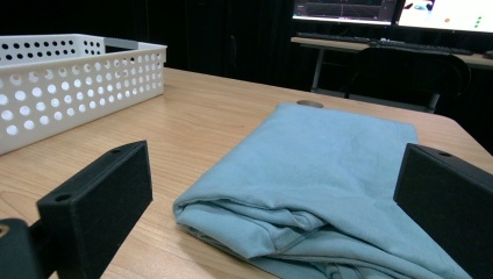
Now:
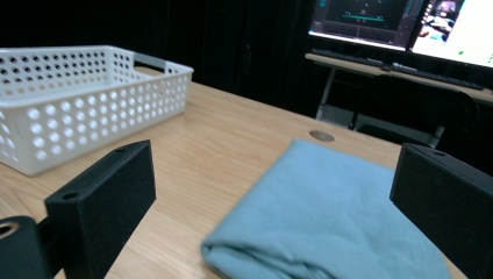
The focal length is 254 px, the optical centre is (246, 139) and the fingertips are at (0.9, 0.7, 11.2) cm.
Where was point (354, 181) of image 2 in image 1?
[343, 132]
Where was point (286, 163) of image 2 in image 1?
[270, 123]
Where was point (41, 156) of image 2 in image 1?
out of view
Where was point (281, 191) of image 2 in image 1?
[264, 147]
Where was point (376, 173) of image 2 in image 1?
[367, 123]
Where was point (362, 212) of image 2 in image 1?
[353, 159]
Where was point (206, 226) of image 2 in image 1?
[182, 191]
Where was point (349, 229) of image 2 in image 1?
[340, 176]
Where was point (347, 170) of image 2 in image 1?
[335, 123]
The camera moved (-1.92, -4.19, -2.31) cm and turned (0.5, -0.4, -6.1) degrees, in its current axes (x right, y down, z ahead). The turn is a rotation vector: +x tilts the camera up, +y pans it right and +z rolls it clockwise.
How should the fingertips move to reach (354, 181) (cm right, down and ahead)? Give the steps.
In image 1: (343, 132)
Lens distortion: small
With the camera's turn undone = (343, 132) rotated by (-0.5, 0.4, 6.1) degrees = (345, 145)
Shift in y = 145 - 181 = -36 px
Pixels from centre = 145 - 139 = 6 px
Depth = (focal length * move down - pixels from centre * move ahead) / shift = (254 * (-4.19) - 6 * (-2.31)) / (-36) = (-1064.26 - (-13.86)) / (-36) = -1050.4 / (-36) = 29.2 cm
Right of the camera: about 12.5 cm
Down from the camera: about 5.0 cm
Offset = (right, down, depth) - fingertips = (12.5, 5.0, 29.2) - (0.9, 0.7, 11.2) = (11.6, 4.3, 18.0) cm
Between the fingers? no
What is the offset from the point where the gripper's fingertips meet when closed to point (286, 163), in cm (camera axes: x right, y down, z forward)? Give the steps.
In image 1: (270, 123)
Lens distortion: small
With the camera's turn undone = (270, 123) rotated by (-0.5, 0.4, 6.1) degrees = (273, 128)
Shift in y = 128 - 163 = -35 px
Pixels from centre = 128 - 139 = -11 px
Depth = (focal length * move down - pixels from centre * move ahead) / shift = (254 * (-4.19) - (-11) * (-2.31)) / (-35) = (-1064.26 - 25.41) / (-35) = -1089.67 / (-35) = 31.1 cm
Right of the camera = (x - centre x) * depth / focal length = (286 - 246) * 31.1 / 254 = 4.9 cm
Down from the camera = (y - centre y) * depth / focal length = (163 - 139) * 31.1 / 254 = 2.9 cm
Offset = (right, down, depth) - fingertips = (4.9, 2.9, 31.1) - (0.9, 0.7, 11.2) = (4.0, 2.2, 19.9) cm
Between the fingers? no
